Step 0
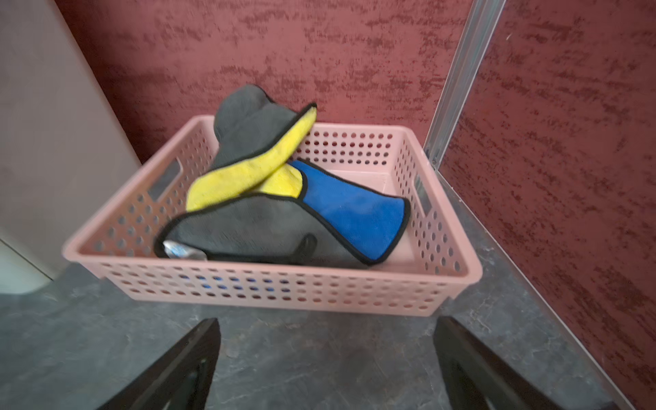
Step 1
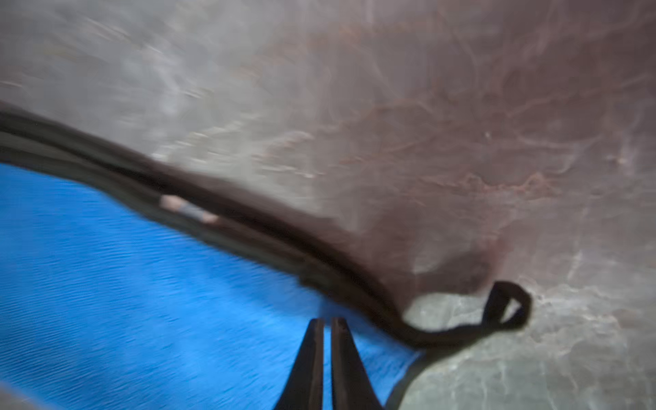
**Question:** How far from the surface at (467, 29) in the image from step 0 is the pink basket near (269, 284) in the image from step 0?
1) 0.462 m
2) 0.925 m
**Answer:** 1) 0.462 m

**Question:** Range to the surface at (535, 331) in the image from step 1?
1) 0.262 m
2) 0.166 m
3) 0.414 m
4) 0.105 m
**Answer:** 4) 0.105 m

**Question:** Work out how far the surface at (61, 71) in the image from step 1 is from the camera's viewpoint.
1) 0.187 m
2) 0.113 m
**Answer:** 2) 0.113 m

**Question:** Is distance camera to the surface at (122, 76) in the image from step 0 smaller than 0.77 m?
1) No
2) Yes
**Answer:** 2) Yes

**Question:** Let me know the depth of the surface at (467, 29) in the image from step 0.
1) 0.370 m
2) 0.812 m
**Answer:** 1) 0.370 m

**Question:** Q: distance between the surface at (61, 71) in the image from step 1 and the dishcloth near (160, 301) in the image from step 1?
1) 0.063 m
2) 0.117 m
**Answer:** 2) 0.117 m

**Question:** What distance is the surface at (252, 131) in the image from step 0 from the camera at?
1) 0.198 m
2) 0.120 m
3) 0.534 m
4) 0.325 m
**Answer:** 4) 0.325 m

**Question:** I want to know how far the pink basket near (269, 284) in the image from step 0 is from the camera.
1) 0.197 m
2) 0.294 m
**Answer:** 1) 0.197 m

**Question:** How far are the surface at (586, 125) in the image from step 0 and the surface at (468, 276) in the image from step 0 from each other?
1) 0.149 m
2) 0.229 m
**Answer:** 2) 0.229 m

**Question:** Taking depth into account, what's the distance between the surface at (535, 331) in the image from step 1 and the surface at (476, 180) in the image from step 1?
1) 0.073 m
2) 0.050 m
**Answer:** 1) 0.073 m

